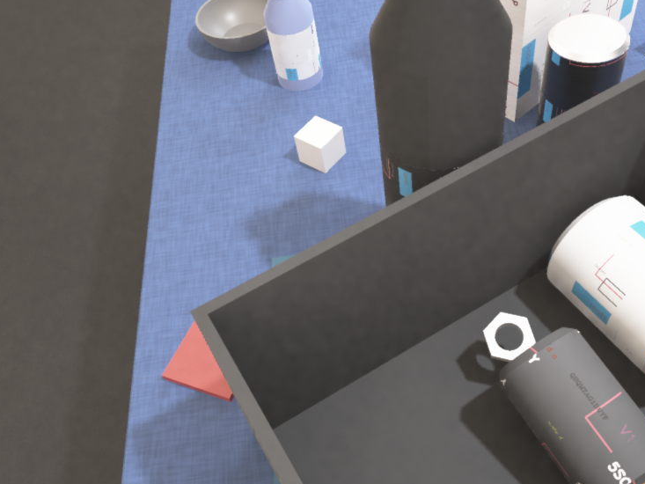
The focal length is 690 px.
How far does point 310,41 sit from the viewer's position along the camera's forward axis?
0.743 meters

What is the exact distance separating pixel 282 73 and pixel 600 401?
0.499m

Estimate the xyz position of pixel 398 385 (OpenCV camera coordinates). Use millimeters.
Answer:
(59, 111, 536)

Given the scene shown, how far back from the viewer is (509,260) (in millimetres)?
543

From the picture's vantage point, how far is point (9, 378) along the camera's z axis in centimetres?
132.8

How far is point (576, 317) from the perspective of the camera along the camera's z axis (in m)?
0.552

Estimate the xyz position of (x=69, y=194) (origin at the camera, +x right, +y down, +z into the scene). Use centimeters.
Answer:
(-58.9, -11.2, 162.8)

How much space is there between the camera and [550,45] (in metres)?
0.588

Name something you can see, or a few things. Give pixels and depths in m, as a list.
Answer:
- bottle (292,37): 0.729 m
- jar (590,425): 0.422 m
- nut (508,321): 0.500 m
- cube (320,144): 0.673 m

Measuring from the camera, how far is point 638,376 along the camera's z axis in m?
0.514

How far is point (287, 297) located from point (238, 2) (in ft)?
1.848

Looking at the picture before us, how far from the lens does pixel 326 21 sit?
0.861 metres

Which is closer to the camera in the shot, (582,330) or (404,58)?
(404,58)

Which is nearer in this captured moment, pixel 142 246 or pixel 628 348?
pixel 628 348

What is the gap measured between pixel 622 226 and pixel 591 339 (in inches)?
3.87

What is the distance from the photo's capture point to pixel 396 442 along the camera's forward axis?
0.508 meters

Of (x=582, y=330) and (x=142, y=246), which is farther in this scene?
(x=142, y=246)

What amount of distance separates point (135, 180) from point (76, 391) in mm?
537
